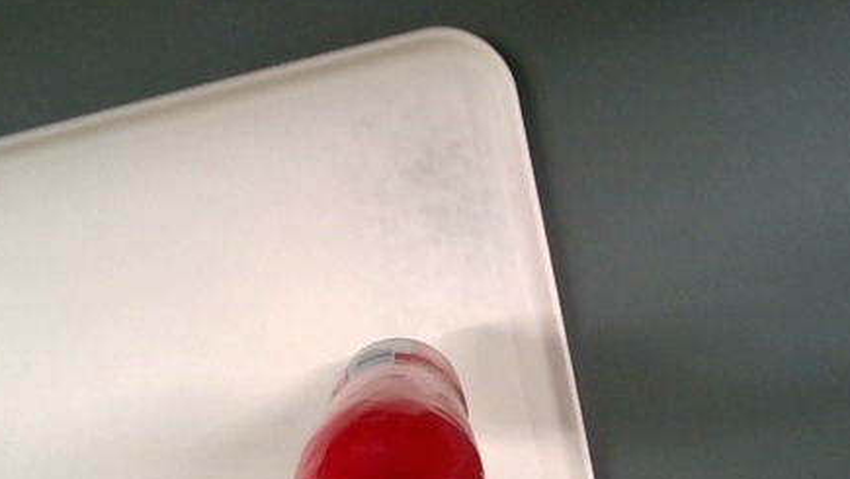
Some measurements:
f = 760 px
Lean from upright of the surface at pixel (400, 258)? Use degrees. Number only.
89
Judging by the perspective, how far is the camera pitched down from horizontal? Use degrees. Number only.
84
